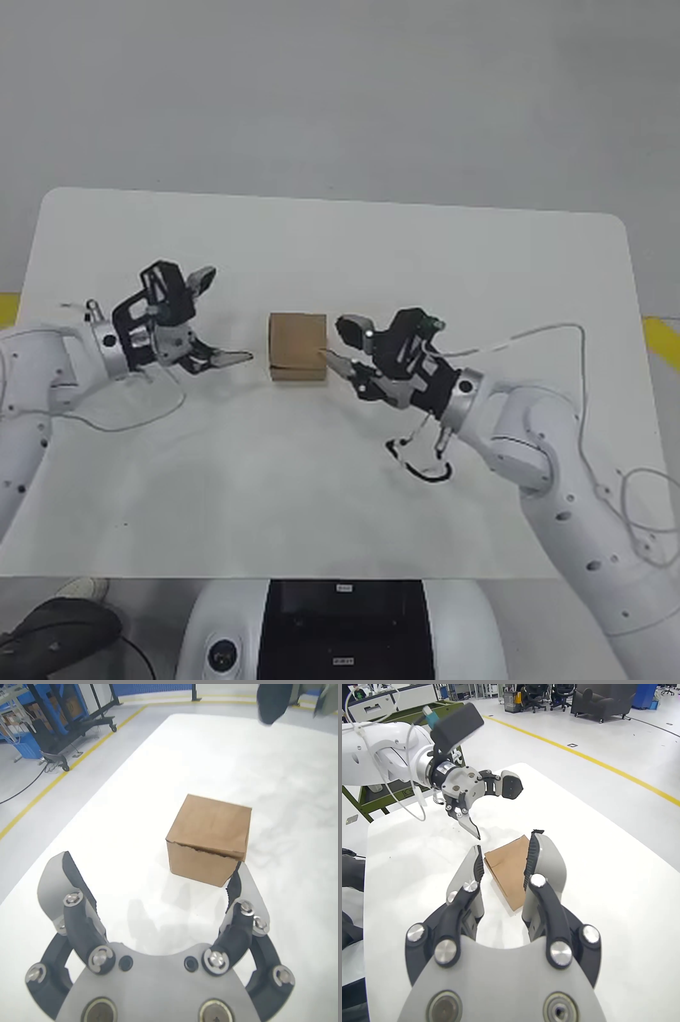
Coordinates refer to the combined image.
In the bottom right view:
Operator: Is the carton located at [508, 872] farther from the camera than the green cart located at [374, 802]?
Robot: no
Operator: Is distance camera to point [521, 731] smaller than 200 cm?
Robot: no
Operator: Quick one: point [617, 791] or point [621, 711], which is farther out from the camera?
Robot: point [621, 711]
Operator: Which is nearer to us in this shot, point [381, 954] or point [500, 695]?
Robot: point [381, 954]
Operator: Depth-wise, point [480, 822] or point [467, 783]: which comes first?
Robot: point [467, 783]
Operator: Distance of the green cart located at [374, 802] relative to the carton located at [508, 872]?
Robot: roughly 97.2 cm
